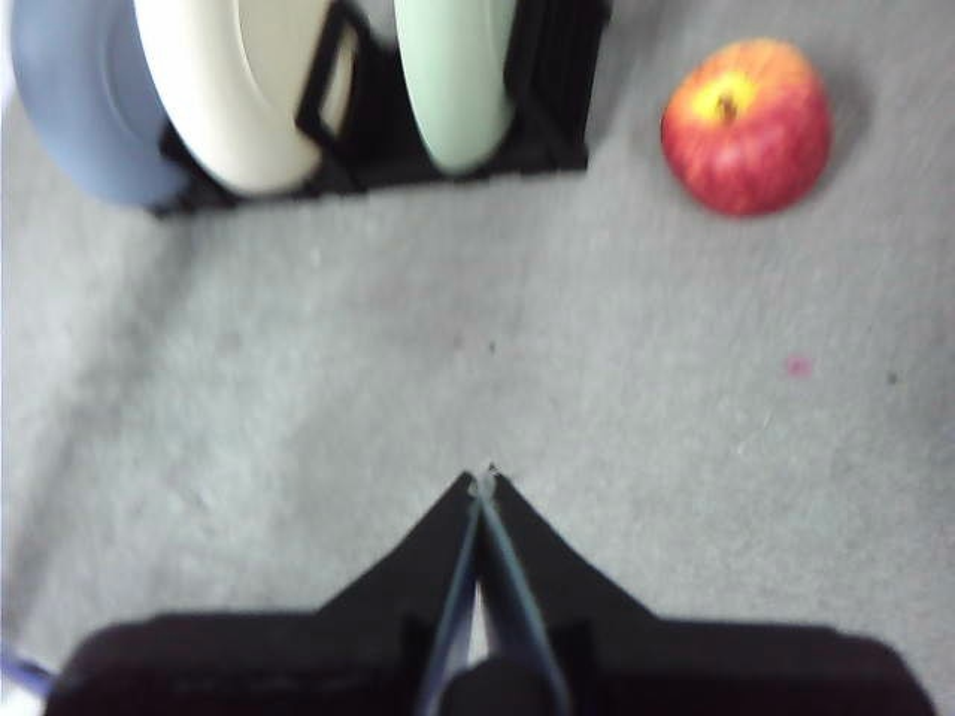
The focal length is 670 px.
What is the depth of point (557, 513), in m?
0.338
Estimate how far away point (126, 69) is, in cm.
46.3
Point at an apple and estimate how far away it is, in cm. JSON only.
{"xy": [746, 127], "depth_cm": 28.5}
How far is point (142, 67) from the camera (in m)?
0.470
